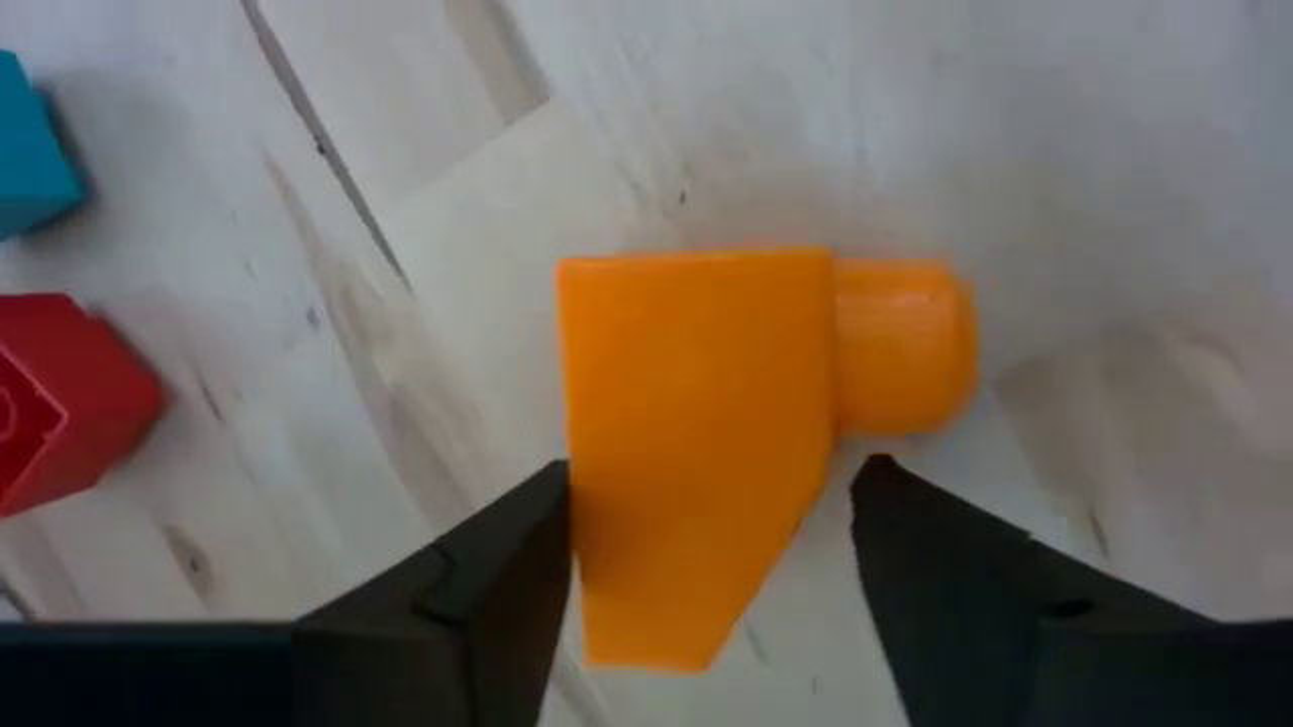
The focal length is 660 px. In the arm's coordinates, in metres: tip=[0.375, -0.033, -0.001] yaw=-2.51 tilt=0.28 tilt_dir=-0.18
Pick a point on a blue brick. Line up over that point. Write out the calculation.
Blue brick: pixel (43, 190)
Spot straight below the gripper: (712, 483)
Offset right in the image ≈ -0.132 m
Offset up in the image ≈ 0.052 m
Image right, in the arm's axes = (cos(yaw), sin(yaw)) = (cos(-2.51), sin(-2.51)) = (-0.807, -0.590)
Image up, in the arm's axes = (-sin(yaw), cos(yaw)) = (0.590, -0.807)
Move = offset right * image right + offset up * image up = -0.132 * (-0.807, -0.590) + 0.052 * (0.590, -0.807) = (0.137, 0.036) m
Goal = tip + move = (0.375, -0.033) + (0.137, 0.036) = (0.512, 0.003) m
Length of the move = sqrt(0.137^2 + 0.036^2) = 0.142 m
Lined up to begin with (within 0.02 m)? 0.142 >= 0.02, so no
